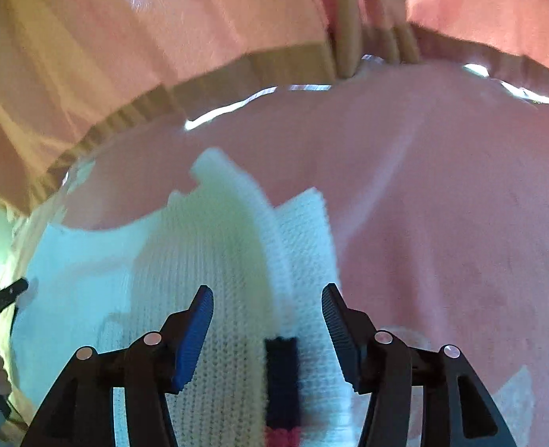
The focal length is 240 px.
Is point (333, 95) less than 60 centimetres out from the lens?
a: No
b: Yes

b

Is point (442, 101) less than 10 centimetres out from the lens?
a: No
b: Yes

a

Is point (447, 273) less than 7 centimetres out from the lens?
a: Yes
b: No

b

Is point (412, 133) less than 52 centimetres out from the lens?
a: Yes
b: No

a

